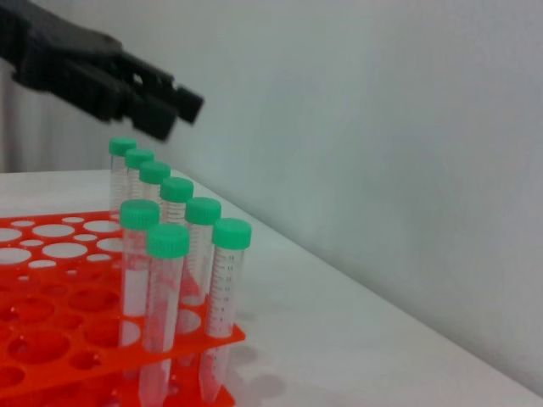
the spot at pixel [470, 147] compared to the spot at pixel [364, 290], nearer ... The spot at pixel [470, 147].
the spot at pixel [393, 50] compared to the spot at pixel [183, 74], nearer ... The spot at pixel [393, 50].
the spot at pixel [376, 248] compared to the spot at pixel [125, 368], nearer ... The spot at pixel [125, 368].
